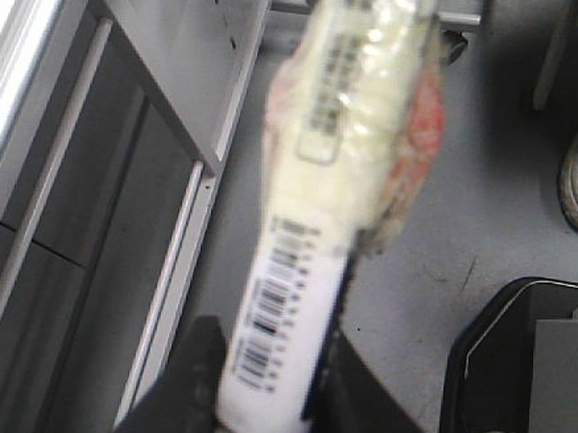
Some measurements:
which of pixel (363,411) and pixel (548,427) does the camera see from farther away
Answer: pixel (548,427)
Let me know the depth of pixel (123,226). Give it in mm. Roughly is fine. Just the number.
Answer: 1136
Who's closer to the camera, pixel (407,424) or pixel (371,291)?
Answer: pixel (407,424)
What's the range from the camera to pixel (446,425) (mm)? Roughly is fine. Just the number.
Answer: 941
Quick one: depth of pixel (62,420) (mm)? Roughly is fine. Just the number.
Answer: 1049
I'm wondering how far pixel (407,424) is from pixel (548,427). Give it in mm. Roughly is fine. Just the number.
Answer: 778
